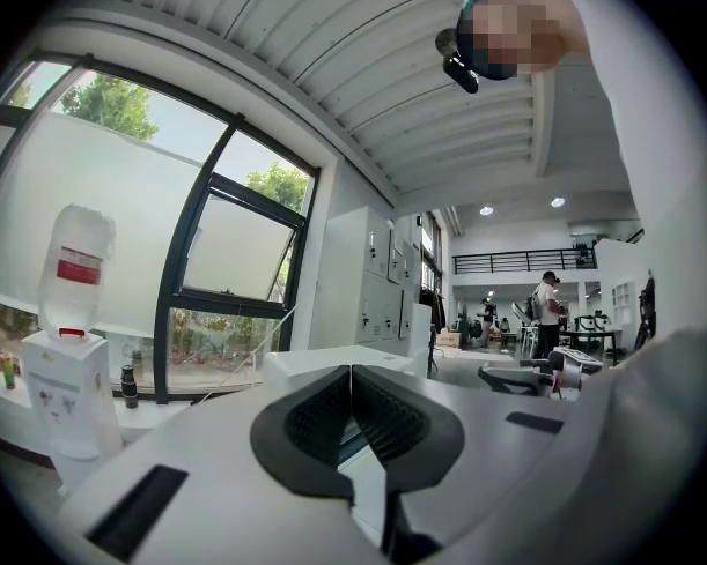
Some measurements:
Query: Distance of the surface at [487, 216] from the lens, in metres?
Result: 6.121 metres or so.
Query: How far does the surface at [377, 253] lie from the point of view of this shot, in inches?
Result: Somewhere near 46.9 inches.
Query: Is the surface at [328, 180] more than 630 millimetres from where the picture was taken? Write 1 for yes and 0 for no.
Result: 1
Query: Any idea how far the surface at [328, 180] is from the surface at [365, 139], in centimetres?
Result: It comes to 67.8 centimetres.
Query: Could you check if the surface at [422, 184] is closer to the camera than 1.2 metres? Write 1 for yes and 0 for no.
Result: 0
